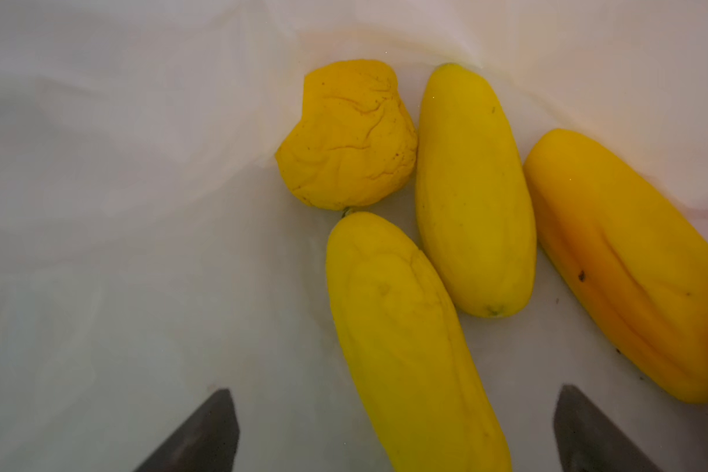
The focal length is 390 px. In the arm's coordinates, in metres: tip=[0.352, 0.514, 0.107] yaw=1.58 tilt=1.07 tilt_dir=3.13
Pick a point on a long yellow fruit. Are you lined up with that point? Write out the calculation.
Long yellow fruit: pixel (417, 365)
Where the gripper would land, going straight down: (385, 433)
Offset right in the image ≈ 0.011 m
Offset up in the image ≈ 0.019 m
Image right, in the arm's axes = (cos(yaw), sin(yaw)) = (cos(1.58), sin(1.58)) = (-0.009, 1.000)
Image up, in the arm's axes = (-sin(yaw), cos(yaw)) = (-1.000, -0.009)
Move = offset right · image right + offset up · image up = 0.011 · (-0.009, 1.000) + 0.019 · (-1.000, -0.009) = (-0.019, 0.011) m
New position = tip + move = (0.352, 0.514) + (-0.019, 0.011) = (0.333, 0.525) m
Length of the move = √((-0.019)² + 0.011²) = 0.022 m
Lined up (within 0.02 m)? 0.022 ≥ 0.02, so no
